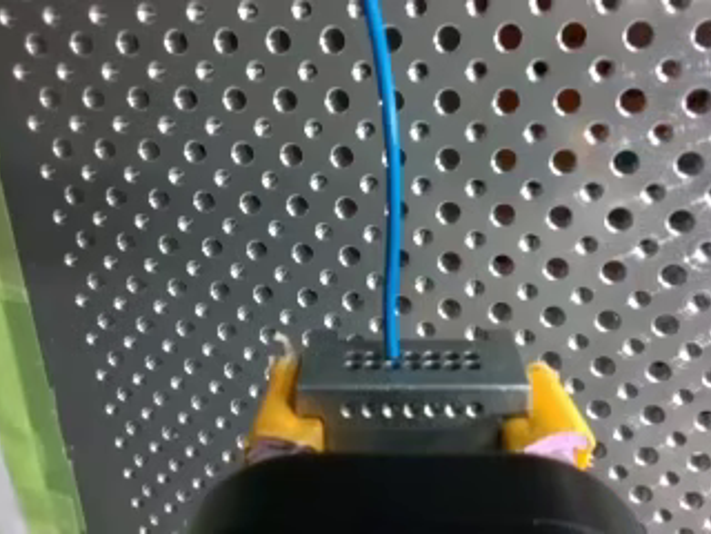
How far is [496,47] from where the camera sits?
220mm

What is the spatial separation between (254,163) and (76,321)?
128 mm

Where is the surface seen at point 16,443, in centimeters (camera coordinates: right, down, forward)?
(-18.2, 9.6, 37.4)

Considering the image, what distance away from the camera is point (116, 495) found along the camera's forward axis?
14.49 inches

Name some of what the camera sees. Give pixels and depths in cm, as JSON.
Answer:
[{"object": "grey connector", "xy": [407, 377], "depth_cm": 12.8}]

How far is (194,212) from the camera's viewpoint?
28.0 cm

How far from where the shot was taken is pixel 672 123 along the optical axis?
0.21 m

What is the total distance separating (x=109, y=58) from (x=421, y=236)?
5.31 inches

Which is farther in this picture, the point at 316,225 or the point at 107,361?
the point at 107,361

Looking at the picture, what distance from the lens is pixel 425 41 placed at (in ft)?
0.74

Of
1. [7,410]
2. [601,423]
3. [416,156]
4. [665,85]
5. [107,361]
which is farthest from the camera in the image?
[7,410]

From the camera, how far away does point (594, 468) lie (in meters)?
0.28

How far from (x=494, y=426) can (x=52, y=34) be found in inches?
9.09

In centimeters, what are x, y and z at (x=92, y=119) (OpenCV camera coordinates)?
(-10.4, -5.8, 27.6)

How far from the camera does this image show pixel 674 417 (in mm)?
254

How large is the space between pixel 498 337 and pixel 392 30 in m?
0.13

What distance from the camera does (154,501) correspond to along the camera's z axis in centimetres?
36.2

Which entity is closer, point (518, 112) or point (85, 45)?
point (518, 112)
